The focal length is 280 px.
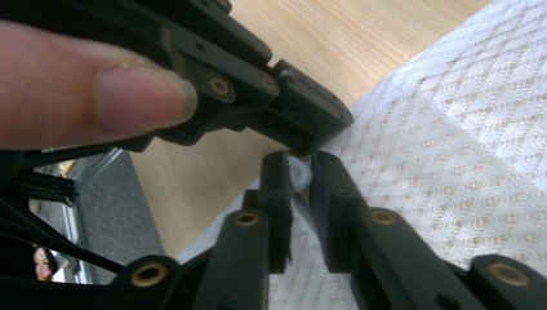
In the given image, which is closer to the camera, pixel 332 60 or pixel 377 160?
pixel 377 160

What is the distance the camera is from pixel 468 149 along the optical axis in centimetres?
10.0

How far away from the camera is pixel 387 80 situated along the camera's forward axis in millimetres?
117

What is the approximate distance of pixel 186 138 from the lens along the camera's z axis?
0.078 meters

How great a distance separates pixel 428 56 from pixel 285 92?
6.9cm

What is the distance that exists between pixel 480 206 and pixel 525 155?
2.2 cm

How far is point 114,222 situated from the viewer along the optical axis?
40.67 inches

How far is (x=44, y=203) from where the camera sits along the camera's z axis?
1.202m

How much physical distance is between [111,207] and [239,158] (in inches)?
43.81

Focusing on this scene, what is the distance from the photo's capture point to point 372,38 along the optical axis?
0.134 metres

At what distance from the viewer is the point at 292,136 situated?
0.301 feet

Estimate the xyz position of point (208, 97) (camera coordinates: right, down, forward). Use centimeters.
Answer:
(-1.6, -1.4, 6.8)

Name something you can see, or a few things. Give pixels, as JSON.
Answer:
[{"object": "mesh", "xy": [297, 173]}]

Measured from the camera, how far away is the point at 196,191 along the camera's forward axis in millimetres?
149

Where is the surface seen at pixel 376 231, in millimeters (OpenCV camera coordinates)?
(22, 17, 60)

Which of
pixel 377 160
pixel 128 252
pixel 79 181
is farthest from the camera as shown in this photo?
pixel 79 181

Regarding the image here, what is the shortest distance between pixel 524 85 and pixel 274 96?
0.088m

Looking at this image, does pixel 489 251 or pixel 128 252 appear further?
pixel 128 252
